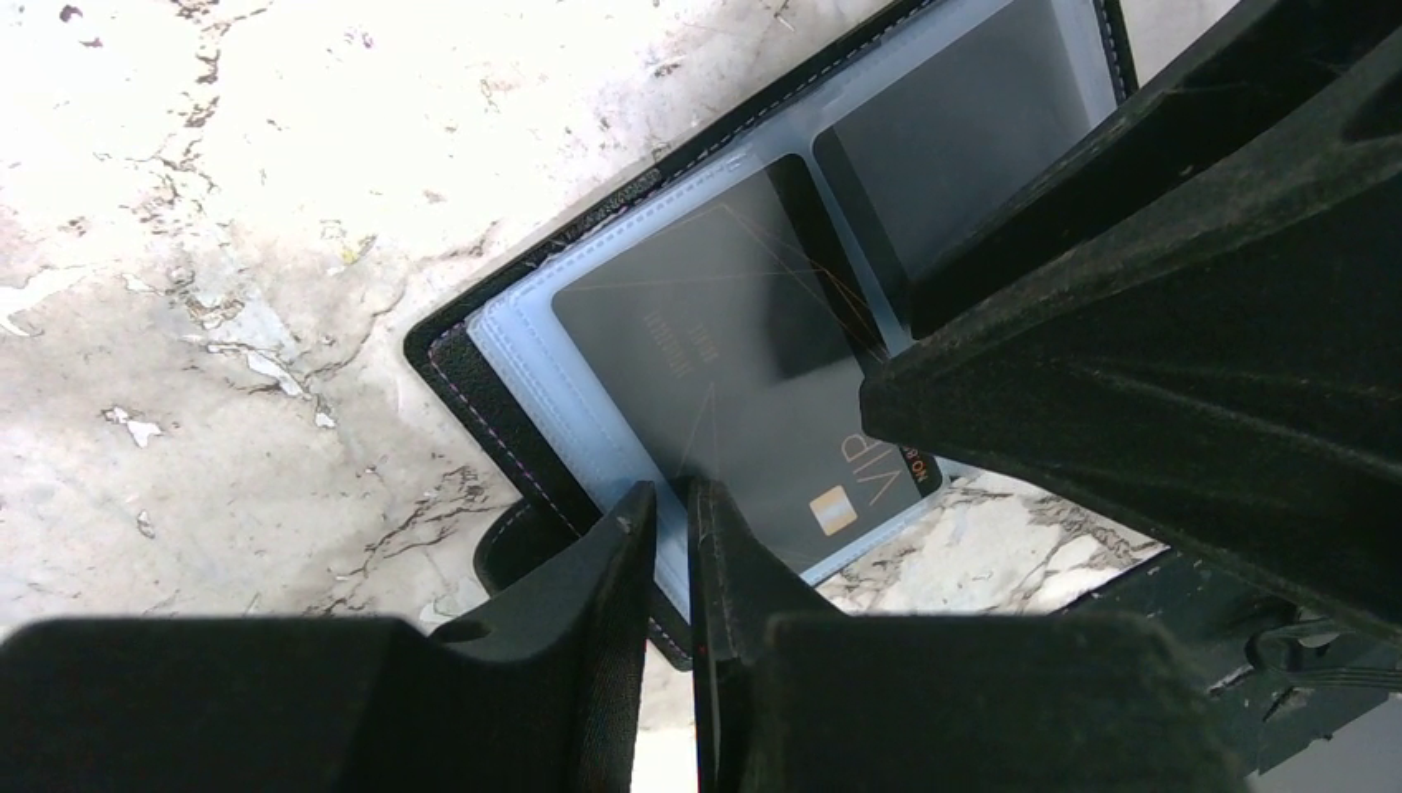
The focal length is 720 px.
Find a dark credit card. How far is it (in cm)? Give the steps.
Location: (718, 322)
Endpoints: (649, 450), (872, 318)
Apparent span = sqrt((872 - 649)^2 + (450 - 318)^2) = 259 px
Physical span: about 5.3 cm
Distance from the camera = focal length * physical span / apparent span = 720 * 5.3 / 259 = 14.7 cm
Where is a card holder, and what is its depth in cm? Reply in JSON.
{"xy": [543, 524], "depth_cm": 14.9}
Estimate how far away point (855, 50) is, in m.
0.14
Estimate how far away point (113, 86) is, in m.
0.11
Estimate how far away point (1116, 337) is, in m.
0.09
